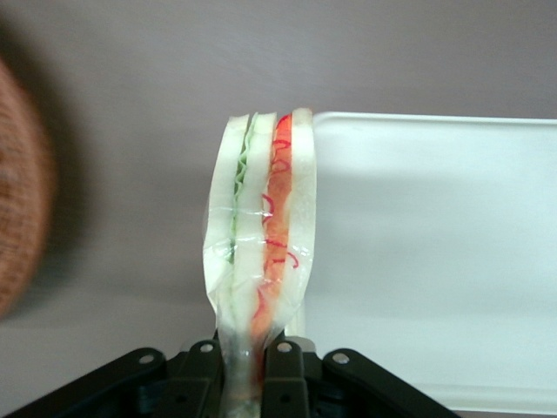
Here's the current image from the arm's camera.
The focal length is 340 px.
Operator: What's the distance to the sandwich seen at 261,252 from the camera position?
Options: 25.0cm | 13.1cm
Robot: 13.1cm
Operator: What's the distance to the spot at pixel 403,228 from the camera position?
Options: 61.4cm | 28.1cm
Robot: 28.1cm
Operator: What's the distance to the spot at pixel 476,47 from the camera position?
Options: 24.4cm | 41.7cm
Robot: 24.4cm
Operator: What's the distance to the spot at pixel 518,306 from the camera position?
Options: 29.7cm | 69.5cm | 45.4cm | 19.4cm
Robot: 29.7cm
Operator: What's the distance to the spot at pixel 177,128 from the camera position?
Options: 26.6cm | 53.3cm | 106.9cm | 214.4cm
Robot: 26.6cm
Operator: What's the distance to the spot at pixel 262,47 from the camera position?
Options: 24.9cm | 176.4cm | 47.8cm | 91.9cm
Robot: 24.9cm
